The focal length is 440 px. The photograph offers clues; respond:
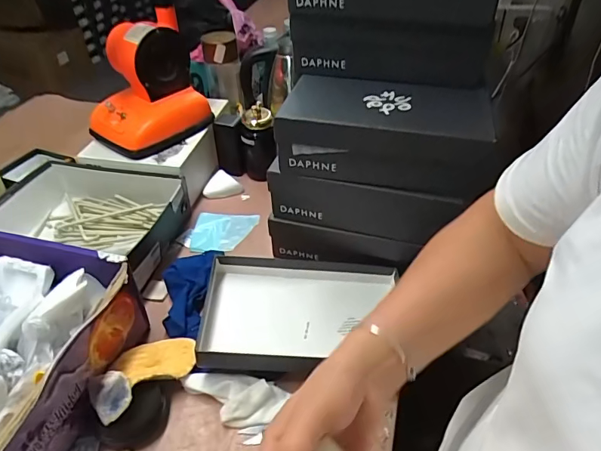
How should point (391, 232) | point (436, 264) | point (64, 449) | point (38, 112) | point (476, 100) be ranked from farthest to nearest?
point (38, 112) → point (391, 232) → point (476, 100) → point (64, 449) → point (436, 264)

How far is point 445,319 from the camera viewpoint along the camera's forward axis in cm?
36.3

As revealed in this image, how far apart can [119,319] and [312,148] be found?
14.27 inches

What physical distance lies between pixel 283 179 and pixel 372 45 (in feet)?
0.786

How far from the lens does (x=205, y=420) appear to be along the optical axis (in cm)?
58.5

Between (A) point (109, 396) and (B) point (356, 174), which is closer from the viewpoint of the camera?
(A) point (109, 396)

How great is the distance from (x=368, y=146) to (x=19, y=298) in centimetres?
54.2

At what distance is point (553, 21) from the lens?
858 mm

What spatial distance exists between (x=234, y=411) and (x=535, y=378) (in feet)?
1.400

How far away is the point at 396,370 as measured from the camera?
34.2cm

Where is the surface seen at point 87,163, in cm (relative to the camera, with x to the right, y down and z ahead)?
(-41.6, -12.1, 85.6)

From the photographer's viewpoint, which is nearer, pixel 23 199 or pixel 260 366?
pixel 260 366

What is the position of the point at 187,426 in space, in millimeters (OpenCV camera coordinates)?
(-149, 266, 580)

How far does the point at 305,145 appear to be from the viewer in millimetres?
636

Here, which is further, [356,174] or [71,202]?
[71,202]

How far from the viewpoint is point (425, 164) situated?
60.6cm

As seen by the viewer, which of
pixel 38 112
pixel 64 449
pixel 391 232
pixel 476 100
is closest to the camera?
pixel 64 449

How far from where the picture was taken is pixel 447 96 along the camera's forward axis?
65.4 centimetres

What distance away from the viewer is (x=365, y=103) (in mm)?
649

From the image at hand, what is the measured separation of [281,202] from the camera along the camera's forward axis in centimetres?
71.8

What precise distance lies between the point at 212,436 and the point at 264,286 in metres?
0.242

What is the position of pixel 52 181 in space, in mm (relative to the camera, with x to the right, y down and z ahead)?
(-500, -88, 885)

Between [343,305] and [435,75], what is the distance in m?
0.406
